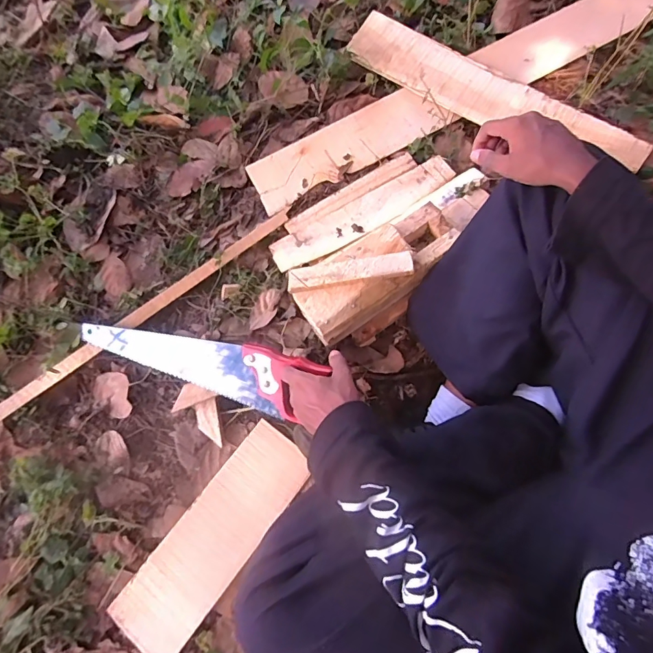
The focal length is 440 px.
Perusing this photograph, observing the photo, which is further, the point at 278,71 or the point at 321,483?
the point at 278,71

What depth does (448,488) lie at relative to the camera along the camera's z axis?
49.1 centimetres

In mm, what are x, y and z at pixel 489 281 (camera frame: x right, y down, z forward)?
(224, -63, 576)

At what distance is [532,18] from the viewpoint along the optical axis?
82.3 cm

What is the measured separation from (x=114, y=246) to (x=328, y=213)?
384mm

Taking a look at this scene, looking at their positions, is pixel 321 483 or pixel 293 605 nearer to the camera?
pixel 293 605

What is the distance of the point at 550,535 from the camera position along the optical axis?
0.43 meters

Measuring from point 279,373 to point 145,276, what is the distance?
0.33 meters

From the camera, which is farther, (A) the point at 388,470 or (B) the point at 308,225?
(B) the point at 308,225

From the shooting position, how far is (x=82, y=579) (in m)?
0.67

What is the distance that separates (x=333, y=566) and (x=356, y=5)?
95.4 centimetres

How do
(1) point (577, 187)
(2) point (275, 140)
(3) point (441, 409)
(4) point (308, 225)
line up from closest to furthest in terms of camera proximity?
(1) point (577, 187) → (3) point (441, 409) → (4) point (308, 225) → (2) point (275, 140)

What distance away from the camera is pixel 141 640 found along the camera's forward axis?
25.12 inches

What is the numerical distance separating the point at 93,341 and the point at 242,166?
15.38 inches

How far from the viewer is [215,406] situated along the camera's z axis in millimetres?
691

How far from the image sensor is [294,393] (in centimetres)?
55.2

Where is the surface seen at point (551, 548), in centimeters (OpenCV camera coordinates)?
(21.3, 20.6, 41.7)

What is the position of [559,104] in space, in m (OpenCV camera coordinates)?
(0.432, -0.411, 0.731)

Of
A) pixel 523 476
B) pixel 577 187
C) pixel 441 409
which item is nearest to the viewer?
pixel 577 187

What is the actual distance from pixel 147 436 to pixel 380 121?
0.67 metres

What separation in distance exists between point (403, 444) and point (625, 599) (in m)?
0.24

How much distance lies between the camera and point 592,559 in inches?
15.60

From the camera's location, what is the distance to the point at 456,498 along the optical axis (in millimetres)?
484
